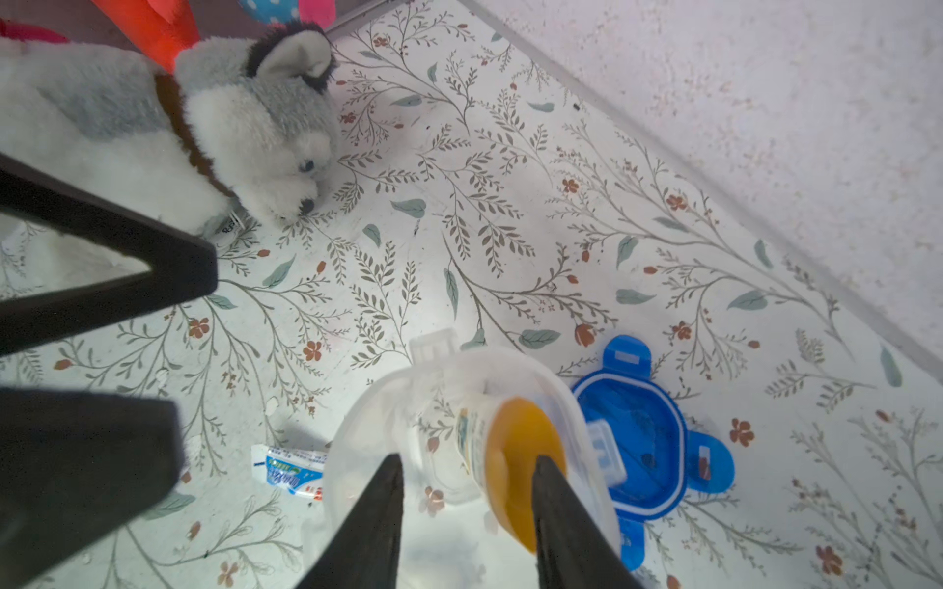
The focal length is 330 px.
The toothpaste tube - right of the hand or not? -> no
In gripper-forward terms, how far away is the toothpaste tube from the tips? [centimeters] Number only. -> 7
